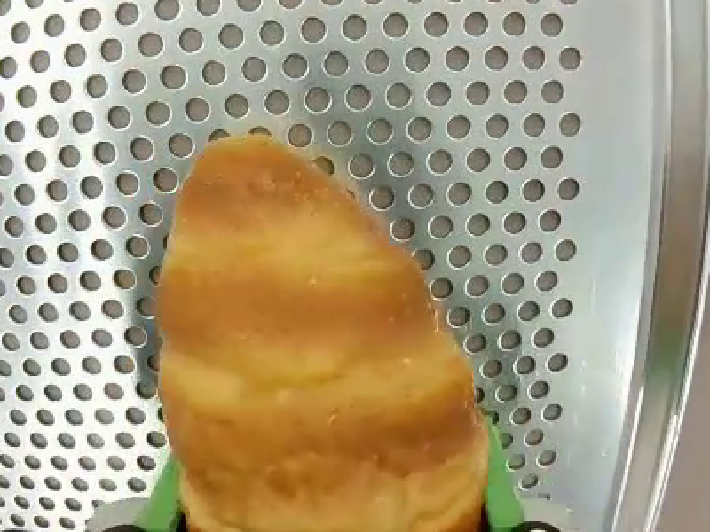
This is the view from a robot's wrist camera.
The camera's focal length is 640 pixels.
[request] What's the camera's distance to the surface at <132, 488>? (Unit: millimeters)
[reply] Close to 152 mm.
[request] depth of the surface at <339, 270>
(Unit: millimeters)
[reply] Maybe 97 mm.
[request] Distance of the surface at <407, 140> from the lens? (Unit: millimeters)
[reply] 128 mm, roughly.
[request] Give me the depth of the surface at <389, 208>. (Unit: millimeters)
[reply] I'd say 132 mm.
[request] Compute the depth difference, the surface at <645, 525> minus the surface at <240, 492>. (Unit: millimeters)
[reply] Looks like 58 mm.
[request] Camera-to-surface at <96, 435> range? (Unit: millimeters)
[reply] Depth: 148 mm.
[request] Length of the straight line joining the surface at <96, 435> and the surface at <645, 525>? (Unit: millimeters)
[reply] That's roughly 148 mm.
